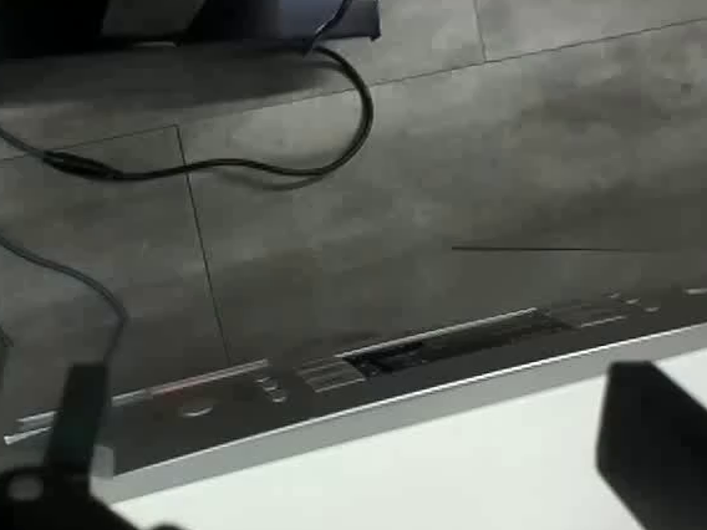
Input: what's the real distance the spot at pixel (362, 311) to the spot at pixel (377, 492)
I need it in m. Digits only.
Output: 0.989
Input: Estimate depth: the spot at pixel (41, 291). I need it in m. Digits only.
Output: 1.234
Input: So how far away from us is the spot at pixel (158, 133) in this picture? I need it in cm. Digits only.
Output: 128.3
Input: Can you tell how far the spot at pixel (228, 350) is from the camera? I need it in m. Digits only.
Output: 1.326
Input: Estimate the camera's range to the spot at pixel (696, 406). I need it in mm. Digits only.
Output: 148
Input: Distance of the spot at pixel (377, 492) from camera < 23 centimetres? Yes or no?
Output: no
